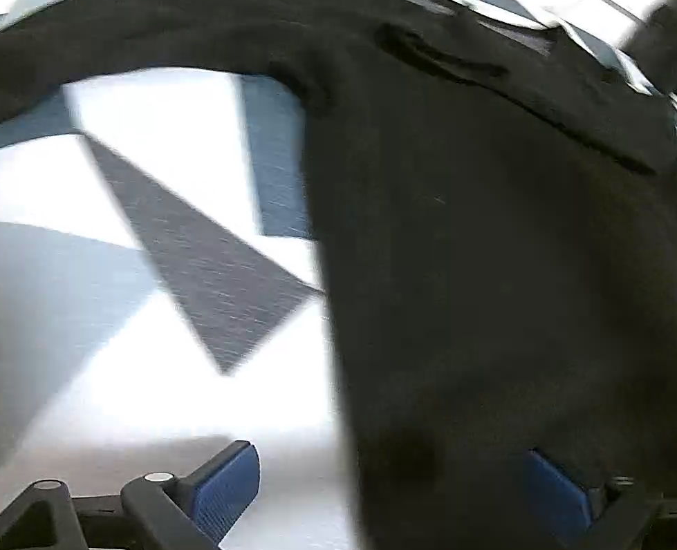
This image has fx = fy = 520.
### Which of these two is further from the camera: the surface at <230, 297>, the surface at <344, 20>?
surface at <344, 20>

### how much farther is the surface at <566, 120> compared to the surface at <279, 146>
Use centimeters. No need to be exact. Number only.
11

### How much distance separates the camera from the surface at <274, 387>? Use centimeters. No need to be exact. Number only.
18

### So is the surface at <476, 250> further from the camera than 60 cm, would you say?
No

